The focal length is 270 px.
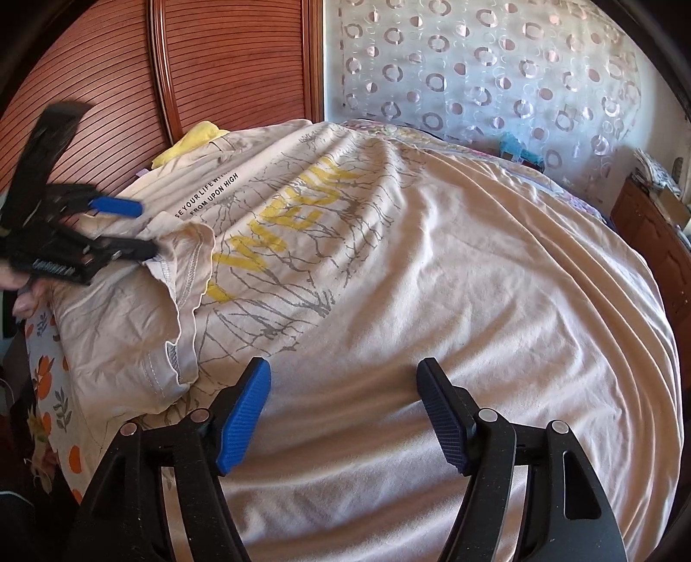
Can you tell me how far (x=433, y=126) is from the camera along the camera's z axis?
1.833 metres

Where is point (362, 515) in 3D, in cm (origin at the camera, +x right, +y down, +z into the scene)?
(0.7, 8.8, 7.9)

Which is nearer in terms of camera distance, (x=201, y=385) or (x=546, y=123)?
(x=201, y=385)

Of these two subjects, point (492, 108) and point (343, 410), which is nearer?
point (343, 410)

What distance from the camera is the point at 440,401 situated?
8.8 cm

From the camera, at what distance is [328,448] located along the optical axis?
0.322 ft

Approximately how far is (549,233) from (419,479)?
22.2 centimetres

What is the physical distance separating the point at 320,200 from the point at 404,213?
2.74 inches

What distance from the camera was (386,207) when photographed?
202 mm

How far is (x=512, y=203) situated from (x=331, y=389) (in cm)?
23.3

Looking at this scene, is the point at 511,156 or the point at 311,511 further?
the point at 511,156

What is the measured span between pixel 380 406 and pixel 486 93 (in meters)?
2.213

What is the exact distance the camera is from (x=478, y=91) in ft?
4.643

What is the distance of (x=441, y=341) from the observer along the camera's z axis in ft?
0.423

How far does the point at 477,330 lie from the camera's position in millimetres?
132

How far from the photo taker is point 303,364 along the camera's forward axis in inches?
4.79

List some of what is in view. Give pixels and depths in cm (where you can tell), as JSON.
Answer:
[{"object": "circle-patterned curtain", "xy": [475, 74], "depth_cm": 132.6}, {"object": "flowered sheet", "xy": [48, 381]}]

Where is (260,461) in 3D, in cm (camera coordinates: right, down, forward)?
(-3.5, 7.1, 9.4)
